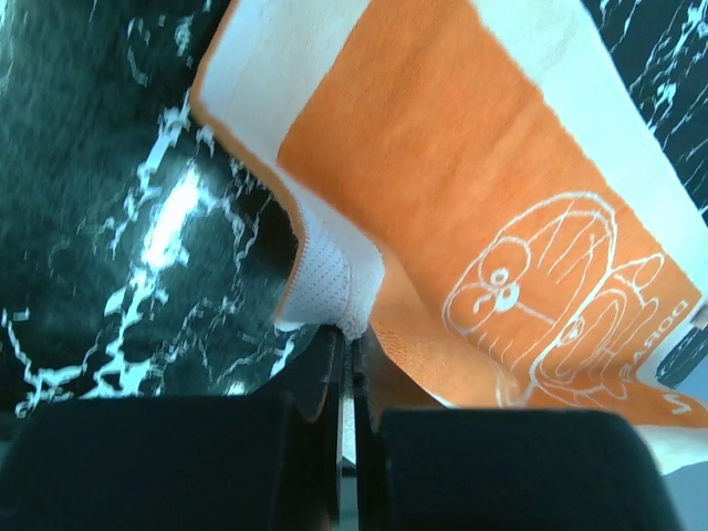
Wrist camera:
larger camera distance the spot at pixel (591, 312) or the spot at pixel (561, 93): The spot at pixel (591, 312).
camera depth of the spot at pixel (256, 61): 7.8 inches.
3D dist the spot at pixel (256, 61) to the spot at pixel (279, 227): 3.4 inches.
lens-to-spot at pixel (604, 308) distance: 18.3 inches.
the spot at pixel (597, 248) depth (from camera): 15.7 inches.
estimated depth of the spot at pixel (279, 227): 9.7 inches.
